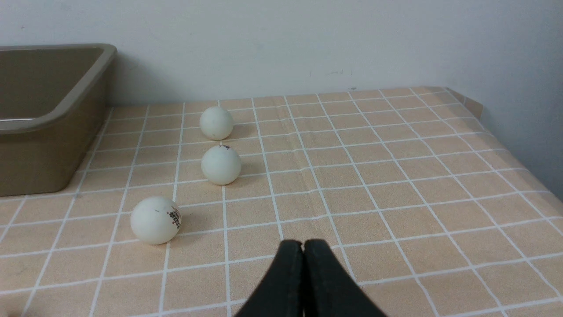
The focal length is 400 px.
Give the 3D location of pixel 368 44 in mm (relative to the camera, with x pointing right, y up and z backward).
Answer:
(111, 171, -566)

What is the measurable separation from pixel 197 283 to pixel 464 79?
0.513 metres

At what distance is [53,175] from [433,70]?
0.516 meters

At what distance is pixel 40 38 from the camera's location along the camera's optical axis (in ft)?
1.644

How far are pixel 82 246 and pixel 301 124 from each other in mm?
284

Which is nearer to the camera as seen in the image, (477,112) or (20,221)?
(20,221)

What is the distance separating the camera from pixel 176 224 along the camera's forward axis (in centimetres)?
32.6

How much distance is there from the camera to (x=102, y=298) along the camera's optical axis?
293 millimetres

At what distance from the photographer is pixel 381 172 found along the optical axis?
1.387 ft

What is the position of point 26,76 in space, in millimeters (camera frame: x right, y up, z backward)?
(-330, 111, -500)

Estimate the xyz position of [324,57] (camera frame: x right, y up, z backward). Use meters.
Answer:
(0.049, 0.154, -0.567)

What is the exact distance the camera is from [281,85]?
0.581m

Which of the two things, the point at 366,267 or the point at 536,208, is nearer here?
the point at 366,267

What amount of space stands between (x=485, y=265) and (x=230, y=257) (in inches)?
7.98

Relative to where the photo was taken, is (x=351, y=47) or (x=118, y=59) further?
(x=351, y=47)

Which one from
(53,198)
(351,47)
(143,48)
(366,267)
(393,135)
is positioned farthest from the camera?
(351,47)

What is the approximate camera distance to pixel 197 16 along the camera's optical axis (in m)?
0.514

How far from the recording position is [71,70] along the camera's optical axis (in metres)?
0.504

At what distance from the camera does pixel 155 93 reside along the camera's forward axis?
562 mm

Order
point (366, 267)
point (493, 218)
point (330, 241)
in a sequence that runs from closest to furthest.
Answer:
point (366, 267) → point (330, 241) → point (493, 218)

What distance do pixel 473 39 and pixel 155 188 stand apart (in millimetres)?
487

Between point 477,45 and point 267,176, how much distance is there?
392 mm

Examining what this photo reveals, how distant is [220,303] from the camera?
0.946 feet
